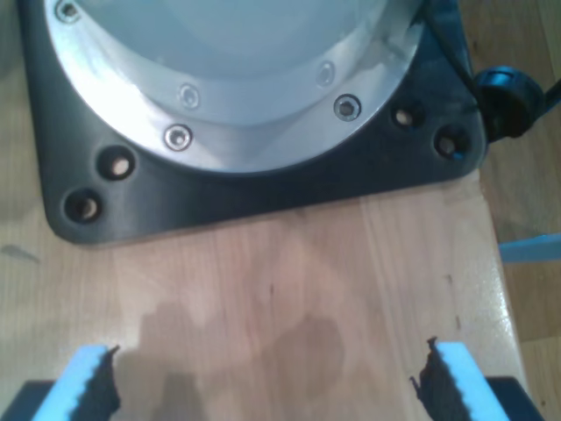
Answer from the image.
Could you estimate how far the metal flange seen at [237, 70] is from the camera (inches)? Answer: It's roughly 4.0in from the lens.
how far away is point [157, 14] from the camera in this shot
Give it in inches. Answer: 3.3in, roughly.
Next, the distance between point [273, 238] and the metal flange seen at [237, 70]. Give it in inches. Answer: It comes to 3.4in.
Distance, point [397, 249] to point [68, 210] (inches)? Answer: The distance is about 4.3in.
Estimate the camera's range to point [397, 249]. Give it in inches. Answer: Somewhere near 7.1in.
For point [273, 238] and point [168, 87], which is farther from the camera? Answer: It's point [273, 238].
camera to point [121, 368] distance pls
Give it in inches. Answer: 6.9in from the camera.
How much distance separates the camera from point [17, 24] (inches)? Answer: It's about 7.3in away.
